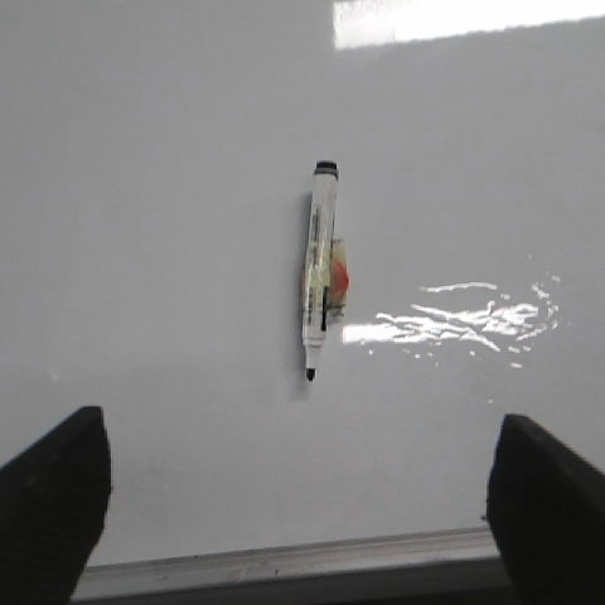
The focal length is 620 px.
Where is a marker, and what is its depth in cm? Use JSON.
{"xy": [325, 175], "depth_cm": 38.3}
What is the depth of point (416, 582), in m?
0.388
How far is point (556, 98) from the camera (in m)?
0.417
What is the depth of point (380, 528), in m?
0.381
